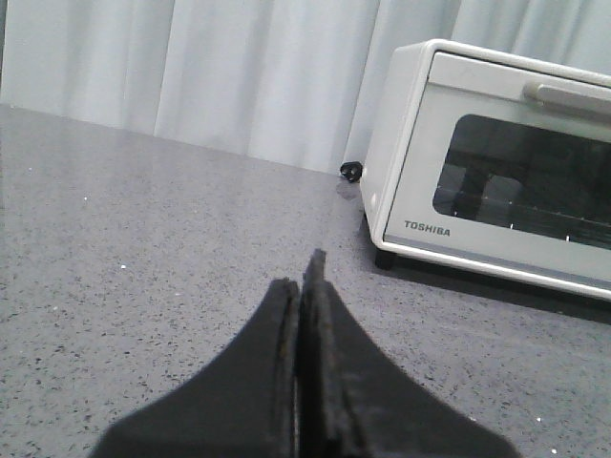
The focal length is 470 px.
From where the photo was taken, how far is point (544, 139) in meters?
0.385

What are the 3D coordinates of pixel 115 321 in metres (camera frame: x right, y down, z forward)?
(-0.116, 0.069, 0.286)

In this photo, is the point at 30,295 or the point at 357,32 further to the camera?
the point at 357,32

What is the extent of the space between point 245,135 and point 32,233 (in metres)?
0.449

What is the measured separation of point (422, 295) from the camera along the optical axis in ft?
1.340

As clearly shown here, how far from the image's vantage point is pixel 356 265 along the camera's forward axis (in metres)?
0.441

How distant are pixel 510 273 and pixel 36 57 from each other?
756 millimetres

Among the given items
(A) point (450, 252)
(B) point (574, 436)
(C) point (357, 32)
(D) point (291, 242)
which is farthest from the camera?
(C) point (357, 32)

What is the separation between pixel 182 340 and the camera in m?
0.281

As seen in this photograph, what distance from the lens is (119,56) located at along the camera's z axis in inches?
29.39

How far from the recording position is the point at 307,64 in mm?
747

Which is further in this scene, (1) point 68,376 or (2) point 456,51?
(2) point 456,51

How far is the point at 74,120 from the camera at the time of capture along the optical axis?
2.576 ft

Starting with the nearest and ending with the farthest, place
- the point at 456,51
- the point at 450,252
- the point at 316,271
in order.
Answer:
1. the point at 316,271
2. the point at 456,51
3. the point at 450,252

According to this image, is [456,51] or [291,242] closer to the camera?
[456,51]

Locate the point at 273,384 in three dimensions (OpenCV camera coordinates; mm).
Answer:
(-5, 26, 70)

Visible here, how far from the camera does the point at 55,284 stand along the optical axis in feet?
1.018

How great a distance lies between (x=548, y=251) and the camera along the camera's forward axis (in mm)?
413

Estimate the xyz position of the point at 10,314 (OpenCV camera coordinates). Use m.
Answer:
(-0.170, 0.061, 0.272)

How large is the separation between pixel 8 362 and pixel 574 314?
44.5 centimetres

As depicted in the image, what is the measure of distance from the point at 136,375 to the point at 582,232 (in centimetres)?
37.0

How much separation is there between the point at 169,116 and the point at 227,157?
0.121 meters

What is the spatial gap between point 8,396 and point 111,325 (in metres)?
0.070
